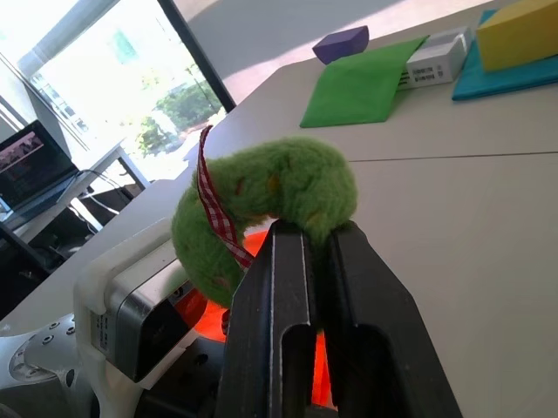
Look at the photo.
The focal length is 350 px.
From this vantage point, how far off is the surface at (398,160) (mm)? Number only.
343
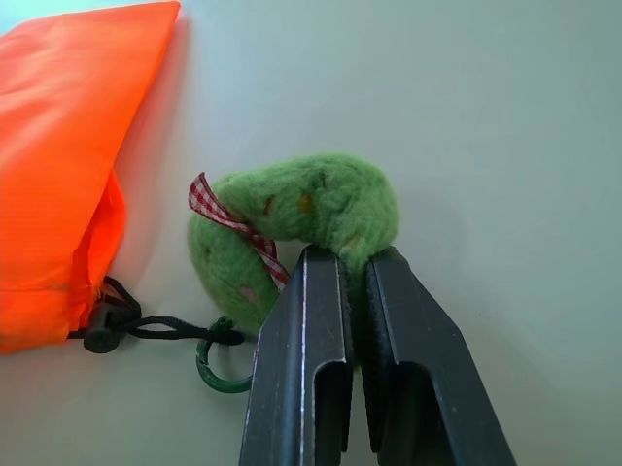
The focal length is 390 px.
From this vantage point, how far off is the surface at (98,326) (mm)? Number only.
115
